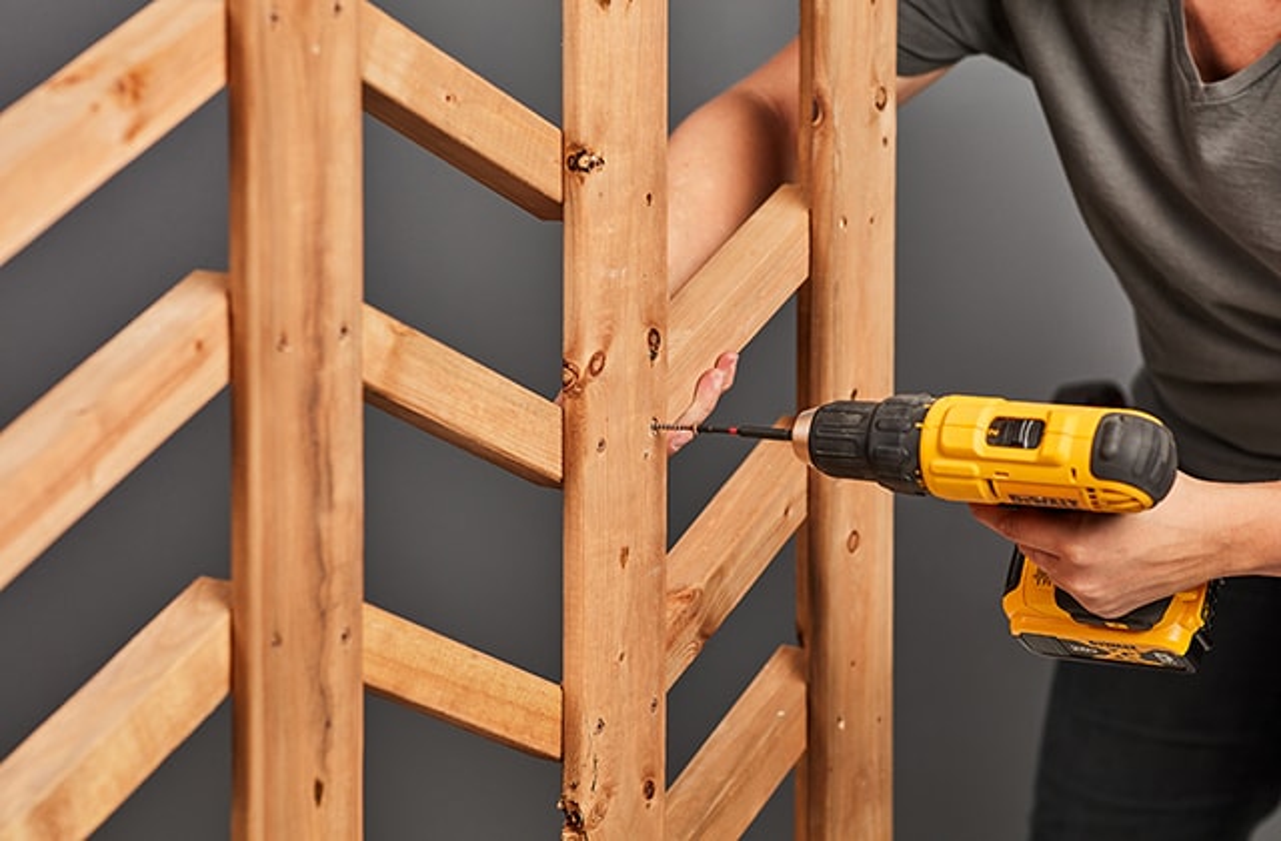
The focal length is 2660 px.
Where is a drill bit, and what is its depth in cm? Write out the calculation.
Location: (727, 431)
Endpoints: (653, 427), (791, 433)
Size in the image = sqrt((791 - 653)**2 + (433 - 427)**2) = 138 px
Real size ~ 7.4 cm
Distance from the camera = focal length * real size / size in the image = 2660 * 7.4 / 138 = 142.6 cm
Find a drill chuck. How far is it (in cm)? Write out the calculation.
Location: (867, 439)
Endpoints: (793, 435), (919, 443)
Size in the image = sqrt((919 - 793)**2 + (443 - 435)**2) = 126 px
Real size ~ 6.5 cm
Distance from the camera = focal length * real size / size in the image = 2660 * 6.5 / 126 = 137.2 cm
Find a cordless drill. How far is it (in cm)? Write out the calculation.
Location: (1019, 475)
Endpoints: (667, 427), (1207, 603)
Size in the image = sqrt((1207 - 667)**2 + (603 - 427)**2) = 568 px
Real size ~ 28.7 cm
Distance from the camera = focal length * real size / size in the image = 2660 * 28.7 / 568 = 134.4 cm
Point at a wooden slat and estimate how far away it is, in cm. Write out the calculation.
Location: (729, 549)
Endpoints: (667, 683), (789, 447)
Size in the image = sqrt((789 - 667)**2 + (683 - 447)**2) = 266 px
Real size ~ 15.4 cm
Distance from the camera = focal length * real size / size in the image = 2660 * 15.4 / 266 = 154.0 cm
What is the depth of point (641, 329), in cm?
142.3
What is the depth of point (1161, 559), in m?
1.410
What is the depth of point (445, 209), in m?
1.975
